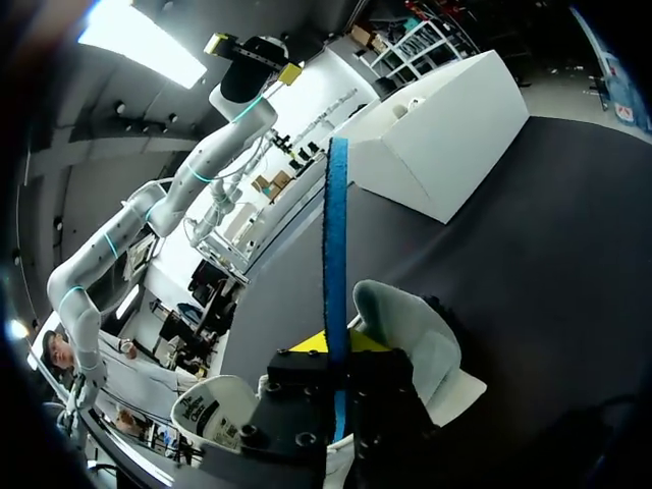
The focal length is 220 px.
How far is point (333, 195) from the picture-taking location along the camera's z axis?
0.273 feet

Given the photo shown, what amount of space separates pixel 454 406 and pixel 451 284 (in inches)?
4.84

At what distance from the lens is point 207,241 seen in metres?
1.710

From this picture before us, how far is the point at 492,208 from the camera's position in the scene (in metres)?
0.207

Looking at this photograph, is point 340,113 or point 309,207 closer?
point 309,207

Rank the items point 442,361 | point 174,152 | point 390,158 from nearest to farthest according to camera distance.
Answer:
1. point 442,361
2. point 390,158
3. point 174,152

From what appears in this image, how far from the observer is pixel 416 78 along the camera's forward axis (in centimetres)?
295.3

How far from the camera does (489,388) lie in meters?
0.106

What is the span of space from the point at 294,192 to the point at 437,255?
65.98 inches

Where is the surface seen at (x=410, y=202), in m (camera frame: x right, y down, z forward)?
(0.105, -0.075, 0.312)

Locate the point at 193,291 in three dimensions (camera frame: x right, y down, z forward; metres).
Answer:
(-3.248, 0.901, 3.811)

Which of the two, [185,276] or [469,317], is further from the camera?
[185,276]

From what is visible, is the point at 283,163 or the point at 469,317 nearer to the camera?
the point at 469,317

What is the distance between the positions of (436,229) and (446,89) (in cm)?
18.4

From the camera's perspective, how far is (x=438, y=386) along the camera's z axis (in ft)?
0.367

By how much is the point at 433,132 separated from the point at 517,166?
0.138 meters

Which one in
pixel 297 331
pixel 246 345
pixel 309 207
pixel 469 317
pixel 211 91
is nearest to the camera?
pixel 469 317

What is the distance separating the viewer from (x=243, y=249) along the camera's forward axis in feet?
13.490

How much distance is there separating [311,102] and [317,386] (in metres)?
4.765

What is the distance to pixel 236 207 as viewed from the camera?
165.28 inches

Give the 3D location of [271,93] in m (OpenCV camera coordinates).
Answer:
(-1.446, -3.258, 3.372)

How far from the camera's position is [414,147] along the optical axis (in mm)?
202

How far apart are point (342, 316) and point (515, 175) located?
28.3cm
